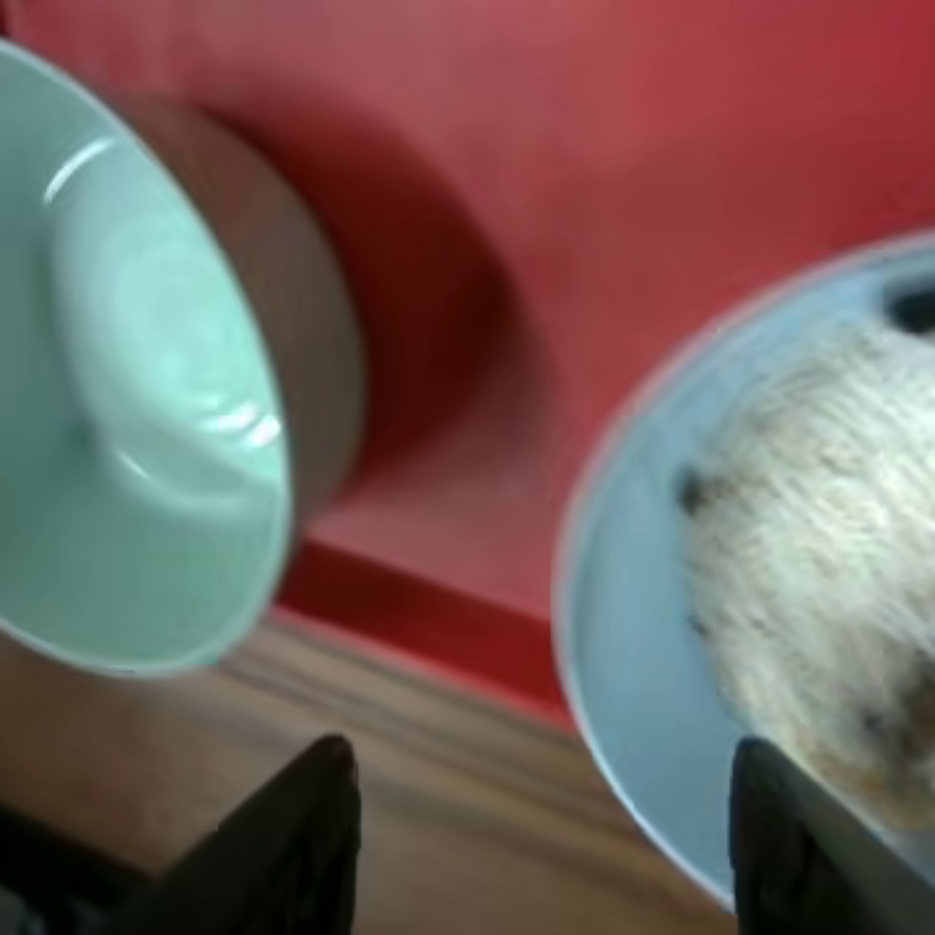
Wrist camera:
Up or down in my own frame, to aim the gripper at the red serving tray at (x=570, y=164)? up
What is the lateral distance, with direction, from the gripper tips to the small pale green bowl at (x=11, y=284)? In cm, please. left: 12.2 cm
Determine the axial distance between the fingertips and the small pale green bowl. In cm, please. ~11.8 cm
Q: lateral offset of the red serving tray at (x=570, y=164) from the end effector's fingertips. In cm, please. right: 0.4 cm
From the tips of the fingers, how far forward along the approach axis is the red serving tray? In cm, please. ~8.7 cm
